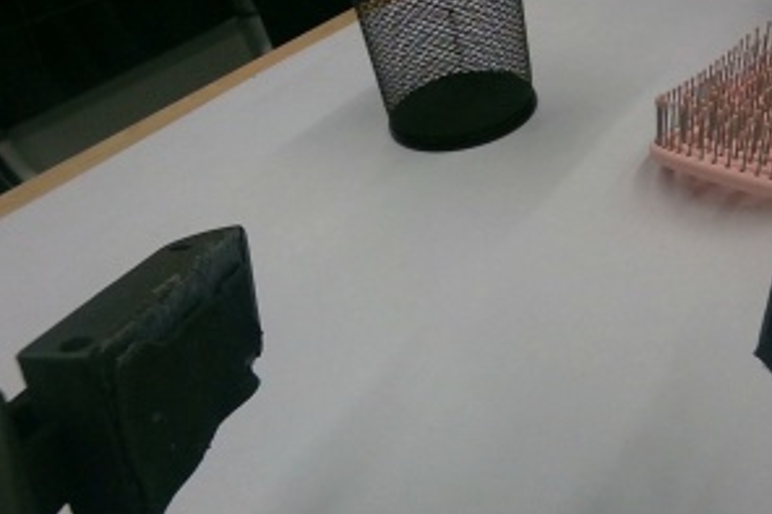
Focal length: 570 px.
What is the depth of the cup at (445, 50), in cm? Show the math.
Physical size ≈ 7.7 cm
Edges: (370, 61), (525, 40)
Size in the image = √((525 - 370)² + (61 - 40)²) = 156 px
Depth = focal length · physical size / size in the image = 570 · 7.7 / 156 = 28.1 cm
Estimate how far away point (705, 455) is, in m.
0.14
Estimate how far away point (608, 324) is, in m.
0.18
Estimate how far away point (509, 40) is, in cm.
26.8
